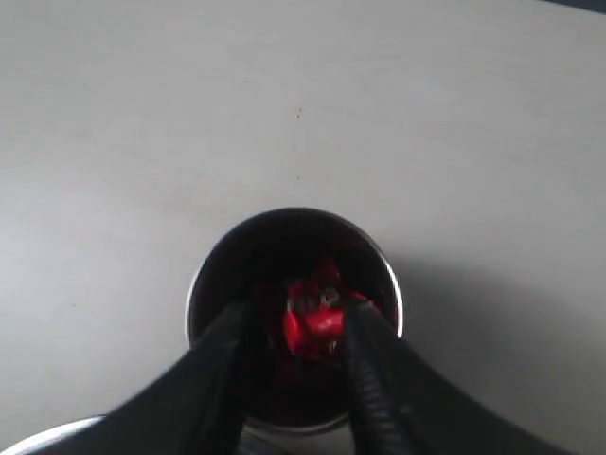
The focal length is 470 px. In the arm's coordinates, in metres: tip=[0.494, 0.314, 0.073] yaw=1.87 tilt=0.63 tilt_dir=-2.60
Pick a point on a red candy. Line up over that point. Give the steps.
Red candy: pixel (317, 323)
Spot straight below the gripper: (318, 330)
Gap right in the image ≈ 0.000 m
Gap up in the image ≈ 0.002 m
Image right, in the arm's axes = (cos(yaw), sin(yaw)) = (cos(1.87), sin(1.87)) = (-0.295, 0.956)
Image up, in the arm's axes = (-sin(yaw), cos(yaw)) = (-0.956, -0.295)
Move = gap right · image right + gap up · image up = 0.000 · (-0.295, 0.956) + 0.002 · (-0.956, -0.295) = (-0.002, -0.001) m
Goal = tip + move = (0.494, 0.314) + (-0.002, -0.001) = (0.492, 0.313) m
Length of the move = √((-0.002)² + (-0.001)²) = 0.002 m
Lined up before the move (within 0.02 m)? 0.002 < 0.02, so yes
